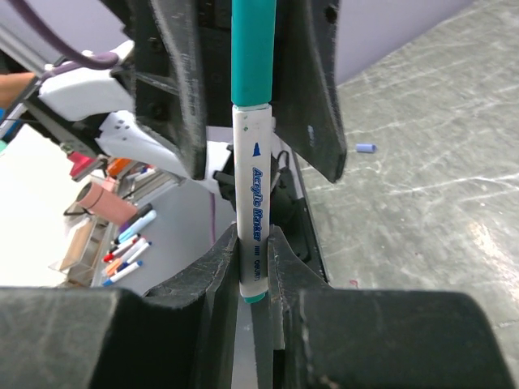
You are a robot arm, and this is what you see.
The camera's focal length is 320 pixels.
- Tell me the distance from the viewpoint to the slim white plastic pen barrel located at (251, 121).
(A) 0.84 m (B) 0.20 m (C) 0.40 m (D) 0.09 m
- (D) 0.09 m
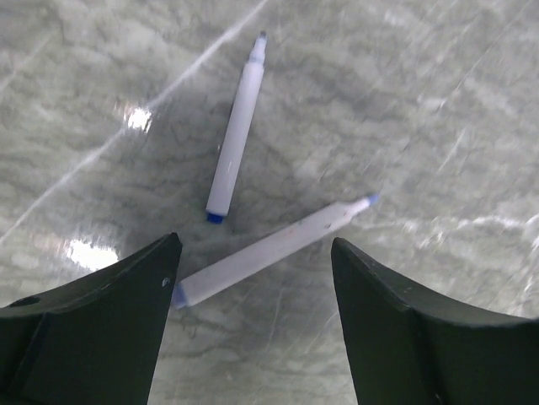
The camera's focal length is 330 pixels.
- Tell me the distance from the viewpoint to the blue cap located at (214, 218).
(A) 0.07 m (B) 0.04 m (C) 0.15 m
- (C) 0.15 m
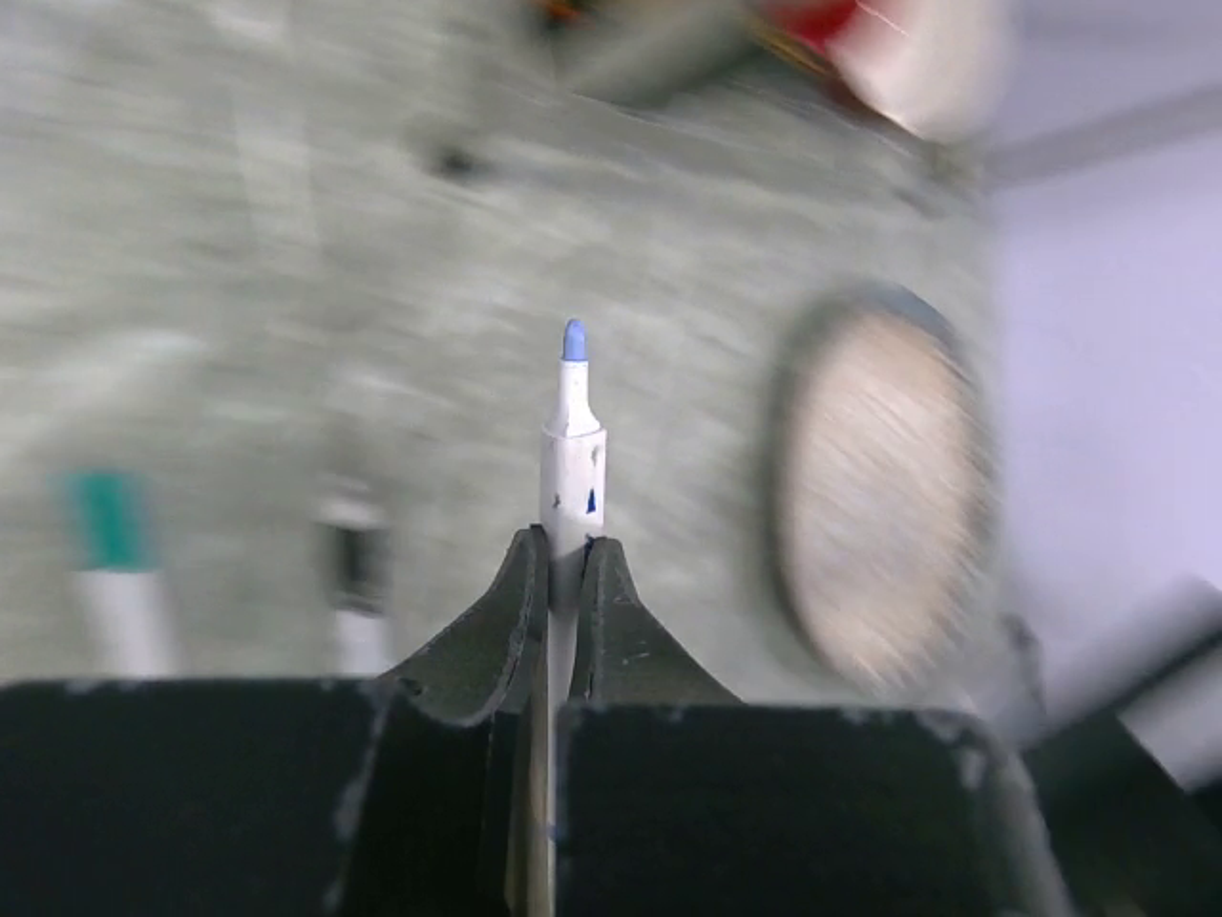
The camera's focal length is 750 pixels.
- Tell me the distance from the viewpoint to the white pen located at (575, 438).
(A) 0.08 m (B) 0.14 m
- (B) 0.14 m
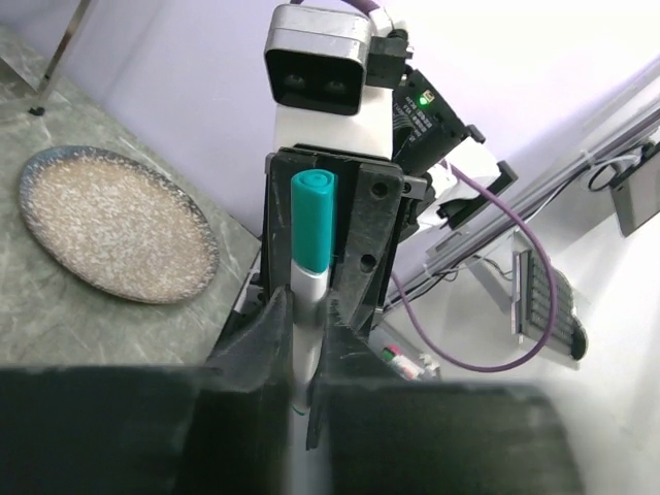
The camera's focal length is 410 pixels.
- Tell me the distance from the viewpoint to the small teal pen cap located at (312, 186).
(A) 0.06 m (B) 0.11 m
- (B) 0.11 m
